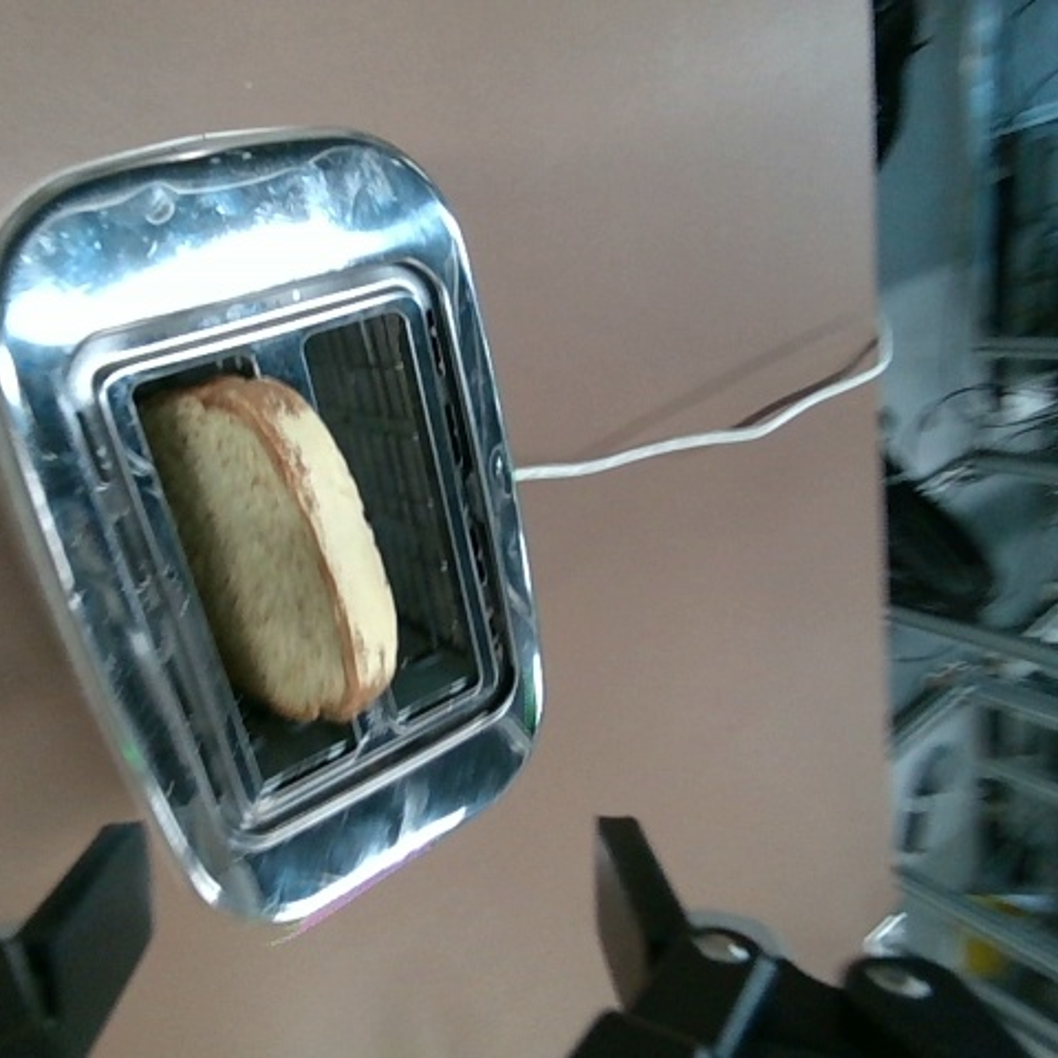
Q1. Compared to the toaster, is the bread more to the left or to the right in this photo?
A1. right

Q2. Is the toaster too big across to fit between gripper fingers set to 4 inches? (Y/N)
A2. Y

